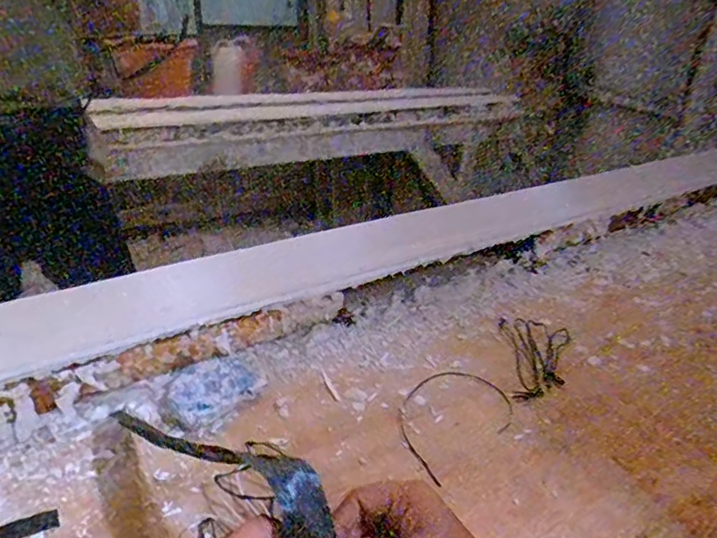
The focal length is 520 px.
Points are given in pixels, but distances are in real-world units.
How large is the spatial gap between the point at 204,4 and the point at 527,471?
2.116 meters

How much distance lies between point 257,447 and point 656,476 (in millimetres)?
369

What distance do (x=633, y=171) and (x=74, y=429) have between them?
3.326 feet

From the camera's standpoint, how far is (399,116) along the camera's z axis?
1.838m

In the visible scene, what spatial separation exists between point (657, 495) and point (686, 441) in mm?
97

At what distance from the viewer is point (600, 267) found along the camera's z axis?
2.783 ft

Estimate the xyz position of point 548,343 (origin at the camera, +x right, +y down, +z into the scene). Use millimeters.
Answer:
(235, 93, 650)

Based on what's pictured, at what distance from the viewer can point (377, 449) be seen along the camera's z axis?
488 millimetres

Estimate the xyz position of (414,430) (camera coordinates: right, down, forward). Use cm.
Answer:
(5.4, 15.7, 51.1)

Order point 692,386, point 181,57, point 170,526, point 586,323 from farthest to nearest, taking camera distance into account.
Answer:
point 181,57 → point 586,323 → point 692,386 → point 170,526

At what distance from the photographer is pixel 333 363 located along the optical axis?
1.947 feet

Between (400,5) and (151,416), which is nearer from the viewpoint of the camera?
(151,416)

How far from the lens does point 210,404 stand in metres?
0.502

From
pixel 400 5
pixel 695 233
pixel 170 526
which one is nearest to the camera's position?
pixel 170 526

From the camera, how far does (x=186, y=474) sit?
449 mm

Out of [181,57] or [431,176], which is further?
[431,176]

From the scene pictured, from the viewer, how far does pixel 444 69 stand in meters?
1.953

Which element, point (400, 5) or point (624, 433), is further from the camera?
point (400, 5)

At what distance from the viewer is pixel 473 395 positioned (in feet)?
1.847

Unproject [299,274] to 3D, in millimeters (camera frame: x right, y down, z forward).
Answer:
(-74, 7, 661)

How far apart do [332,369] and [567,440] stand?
250 millimetres

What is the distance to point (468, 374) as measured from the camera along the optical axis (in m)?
0.588

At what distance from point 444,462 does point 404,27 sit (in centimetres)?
178.8
